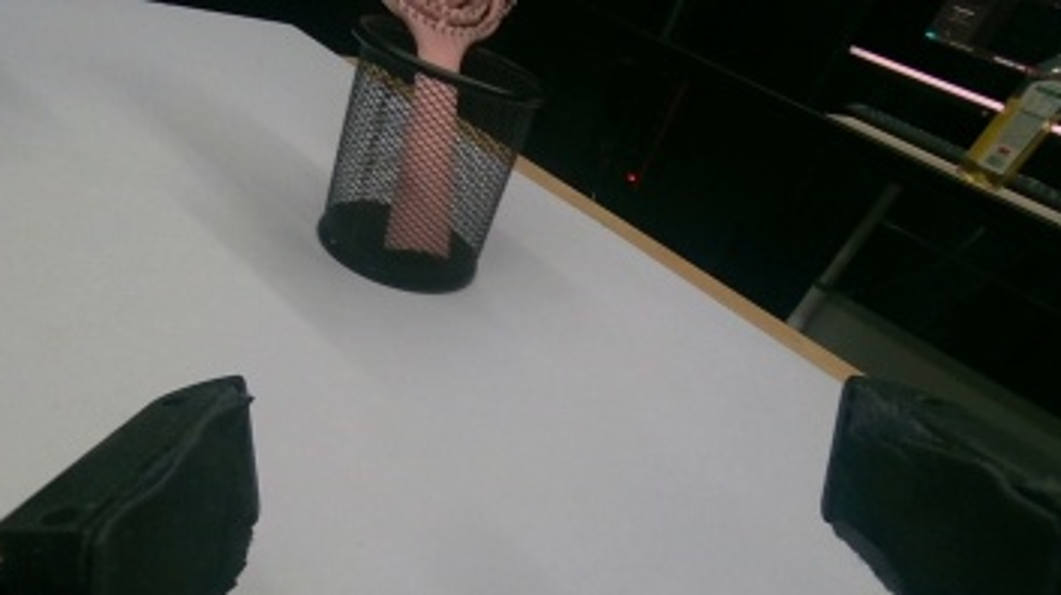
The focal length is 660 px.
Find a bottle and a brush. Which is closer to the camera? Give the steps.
Bottle: at (1038, 100), depth ≈ 99.1 cm
Brush: at (431, 136), depth ≈ 26.9 cm
Compare the depths: 26.9 < 99.1
Closer: brush
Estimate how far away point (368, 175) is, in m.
0.285
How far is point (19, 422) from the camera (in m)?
0.181
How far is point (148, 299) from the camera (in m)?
0.242
